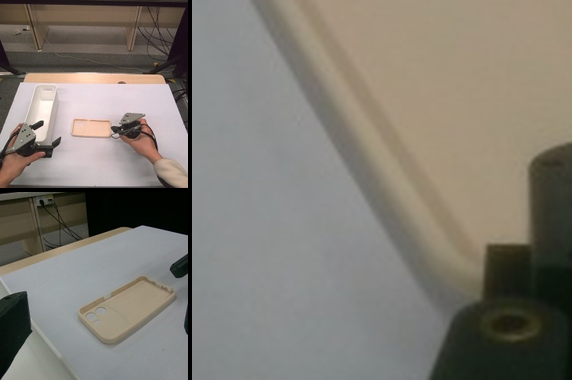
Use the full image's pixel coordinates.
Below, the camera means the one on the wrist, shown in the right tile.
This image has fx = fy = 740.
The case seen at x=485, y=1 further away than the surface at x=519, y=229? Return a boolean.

true

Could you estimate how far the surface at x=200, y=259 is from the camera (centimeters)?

15.7 centimeters

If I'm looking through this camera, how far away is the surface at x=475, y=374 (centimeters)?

6.1 centimeters

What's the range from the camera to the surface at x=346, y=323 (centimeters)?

14.6 centimeters

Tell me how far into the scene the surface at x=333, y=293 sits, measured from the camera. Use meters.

0.149 meters

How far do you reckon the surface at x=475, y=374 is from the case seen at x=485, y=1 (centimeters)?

13.5 centimeters

